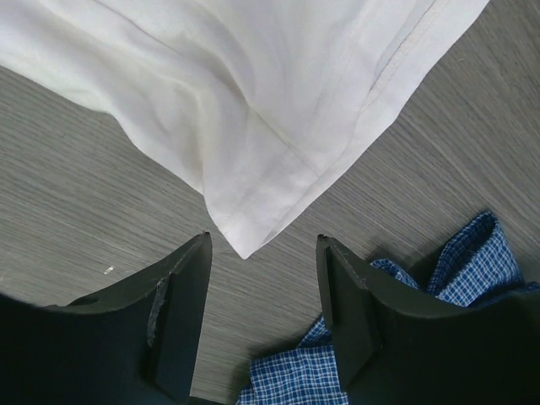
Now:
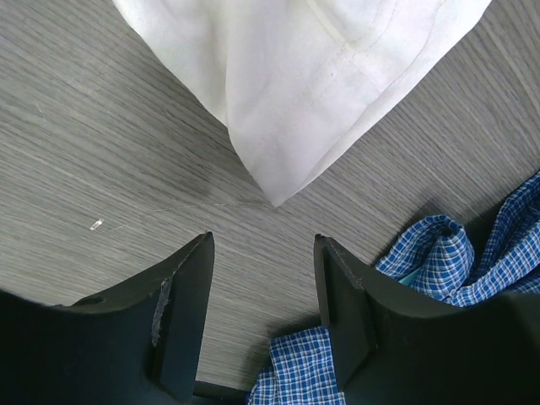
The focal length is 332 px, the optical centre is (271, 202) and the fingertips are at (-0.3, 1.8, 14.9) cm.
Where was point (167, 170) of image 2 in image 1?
[163, 229]
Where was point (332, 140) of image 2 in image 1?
[288, 207]
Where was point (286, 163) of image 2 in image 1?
[252, 225]
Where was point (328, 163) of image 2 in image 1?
[287, 222]
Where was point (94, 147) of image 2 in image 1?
[108, 215]
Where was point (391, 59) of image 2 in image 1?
[324, 154]
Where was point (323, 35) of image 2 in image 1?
[274, 138]
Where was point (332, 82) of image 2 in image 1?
[283, 168]
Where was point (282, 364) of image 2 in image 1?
[259, 382]
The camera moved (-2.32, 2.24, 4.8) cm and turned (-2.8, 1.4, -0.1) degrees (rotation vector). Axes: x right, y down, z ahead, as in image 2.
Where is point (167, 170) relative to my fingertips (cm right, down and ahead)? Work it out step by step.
Match in image 1: (163, 229)
Lens distortion: small
Without the rotation = (163, 229) rotated by (2.8, -1.4, 0.1) degrees = (154, 213)
Parallax in y = 213 - 170 = 43 px
Pixels from centre = 213 - 202 = 11 px
Depth = (focal length * move down - pixels from centre * move ahead) / parallax = (332 * 2.24 - 11 * 4.8) / 43 = (743.68 - 52.8) / 43 = 690.88 / 43 = 16.1 cm
Right of the camera = (x - centre x) * depth / focal length = (167 - 271) * 16.1 / 332 = -5.0 cm
Down from the camera = (y - centre y) * depth / focal length = (170 - 202) * 16.1 / 332 = -1.6 cm
Offset = (right, down, depth) - fingertips = (-5.0, -1.6, 16.1) - (-0.3, 1.8, 14.9) = (-4.7, -3.4, 1.2) cm
Would closing now pinch that exact spot? no
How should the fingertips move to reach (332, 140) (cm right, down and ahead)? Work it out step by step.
Match in image 1: (288, 207)
Lens distortion: small
Without the rotation = (288, 207) rotated by (2.8, -1.4, 0.1) degrees = (280, 191)
Parallax in x = 280 - 332 = -52 px
Pixels from centre = 280 - 271 = 9 px
Depth = (focal length * move right - pixels from centre * move ahead) / parallax = (332 * (-2.32) - 9 * 4.8) / (-52) = (-770.24 - 43.2) / (-52) = -813.44 / (-52) = 15.6 cm
Right of the camera = (x - centre x) * depth / focal length = (332 - 271) * 15.6 / 332 = 2.9 cm
Down from the camera = (y - centre y) * depth / focal length = (140 - 202) * 15.6 / 332 = -2.9 cm
Offset = (right, down, depth) - fingertips = (2.9, -2.9, 15.6) - (-0.3, 1.8, 14.9) = (3.2, -4.7, 0.7) cm
Would closing now pinch that exact spot? no
